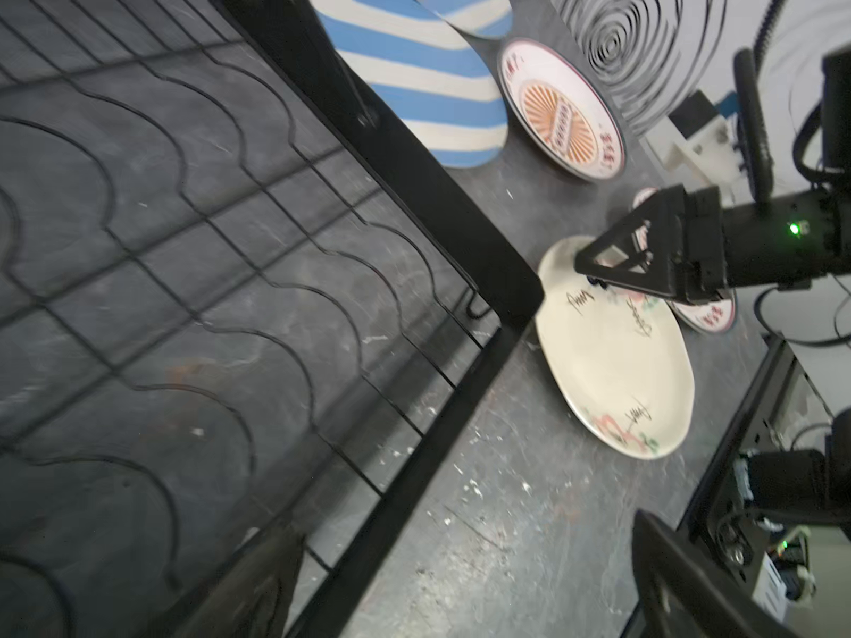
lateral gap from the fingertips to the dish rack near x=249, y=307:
12.1 centimetres left
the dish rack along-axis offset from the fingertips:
11.7 centimetres
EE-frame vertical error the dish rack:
0.6 centimetres up
